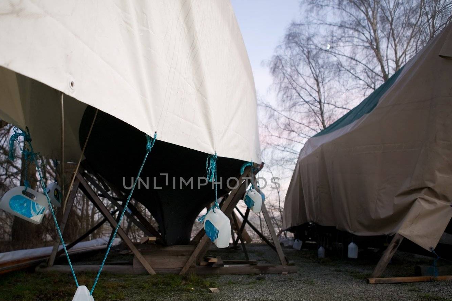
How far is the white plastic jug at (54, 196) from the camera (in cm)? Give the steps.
Opposite edges: (51, 182), (59, 207)
Actual size ≈ 28.0 cm
Size in pixels = sqrt((59 - 51)^2 + (207 - 182)^2) = 26 px
Focal length ≈ 320 px
Distance = focal length * actual size / size in pixels = 320 * 28.0 / 26 = 344.6 cm
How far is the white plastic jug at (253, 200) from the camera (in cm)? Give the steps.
Opposite edges: (244, 194), (261, 206)
Actual size ≈ 24.6 cm
Size in pixels = sqrt((261 - 244)^2 + (206 - 194)^2) = 21 px
Distance = focal length * actual size / size in pixels = 320 * 24.6 / 21 = 374.9 cm
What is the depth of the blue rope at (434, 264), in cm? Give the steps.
Opposite edges: (434, 249), (432, 276)
Actual size ≈ 25.4 cm
Size in pixels = sqrt((434 - 432)^2 + (276 - 249)^2) = 27 px
Distance = focal length * actual size / size in pixels = 320 * 25.4 / 27 = 301.0 cm
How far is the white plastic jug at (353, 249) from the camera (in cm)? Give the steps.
Opposite edges: (353, 241), (351, 258)
Actual size ≈ 23.3 cm
Size in pixels = sqrt((353 - 351)^2 + (258 - 241)^2) = 17 px
Distance = focal length * actual size / size in pixels = 320 * 23.3 / 17 = 438.6 cm
